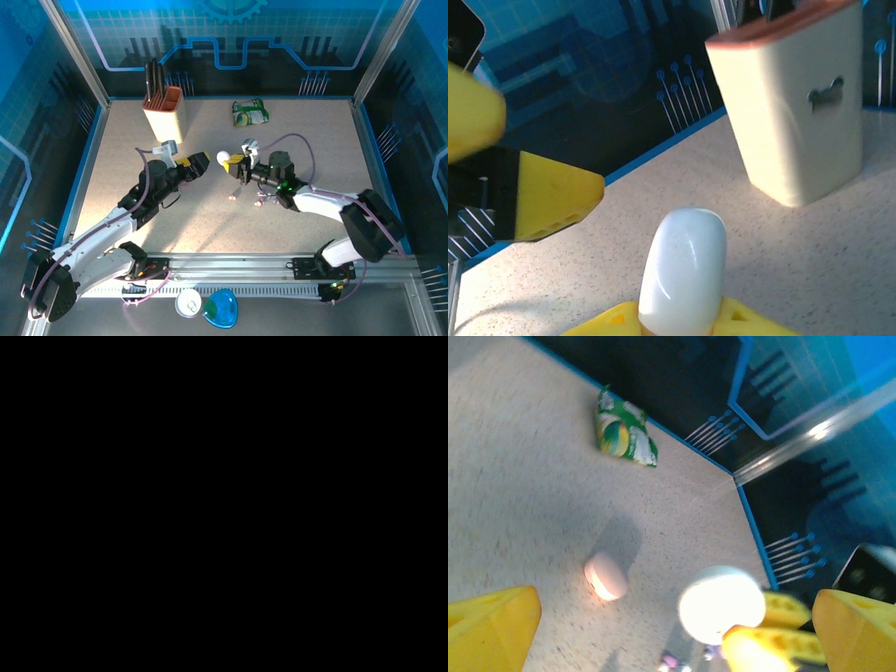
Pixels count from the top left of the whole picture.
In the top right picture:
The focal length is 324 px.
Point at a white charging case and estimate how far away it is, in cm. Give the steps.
Pixel: (683, 276)
Edge pixels: (641, 286), (720, 300)
Span in the image = √((720 − 641)² + (300 − 286)²) = 80 px
Actual span ≈ 2.0 cm
Distance = focal length × actual span / span in the image = 324 × 2.0 / 80 = 8.1 cm
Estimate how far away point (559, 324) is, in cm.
38.5
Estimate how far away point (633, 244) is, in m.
0.459
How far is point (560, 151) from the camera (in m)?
0.646
